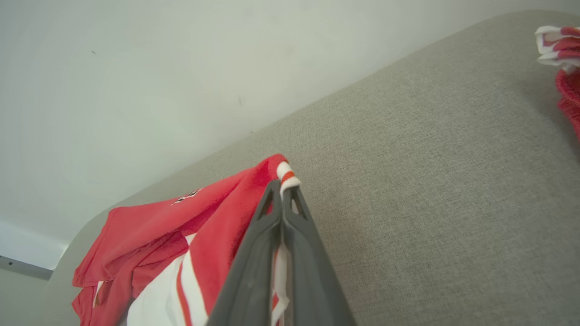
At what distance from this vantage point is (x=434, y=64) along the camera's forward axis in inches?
10.97

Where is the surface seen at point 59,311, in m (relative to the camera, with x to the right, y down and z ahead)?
(-0.428, 0.246, 0.383)

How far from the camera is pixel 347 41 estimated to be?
0.442m

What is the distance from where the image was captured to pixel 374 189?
0.208 m

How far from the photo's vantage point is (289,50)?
17.71 inches

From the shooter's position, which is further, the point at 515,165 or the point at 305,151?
the point at 305,151

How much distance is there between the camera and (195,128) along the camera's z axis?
565 millimetres

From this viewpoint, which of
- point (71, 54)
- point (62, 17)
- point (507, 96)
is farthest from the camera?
point (71, 54)

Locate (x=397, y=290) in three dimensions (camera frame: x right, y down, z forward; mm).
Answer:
(77, 80, 156)

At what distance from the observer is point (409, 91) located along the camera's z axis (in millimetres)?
268

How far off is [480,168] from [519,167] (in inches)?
0.97

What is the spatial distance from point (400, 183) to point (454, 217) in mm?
49

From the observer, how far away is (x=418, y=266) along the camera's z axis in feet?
0.519

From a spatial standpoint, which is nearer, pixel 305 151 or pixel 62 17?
pixel 305 151

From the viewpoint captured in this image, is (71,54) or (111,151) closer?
(71,54)

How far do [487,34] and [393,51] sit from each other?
20.5 cm

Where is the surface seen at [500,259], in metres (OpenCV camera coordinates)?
(0.138, 0.052, 0.138)

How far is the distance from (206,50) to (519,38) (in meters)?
0.491

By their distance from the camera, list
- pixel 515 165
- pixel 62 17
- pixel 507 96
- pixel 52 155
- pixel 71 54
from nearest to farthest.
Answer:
pixel 515 165
pixel 507 96
pixel 62 17
pixel 71 54
pixel 52 155

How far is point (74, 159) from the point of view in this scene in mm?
608

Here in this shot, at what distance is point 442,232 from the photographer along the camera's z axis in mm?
163

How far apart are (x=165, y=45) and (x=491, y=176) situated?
552mm

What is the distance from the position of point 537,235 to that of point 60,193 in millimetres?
1067
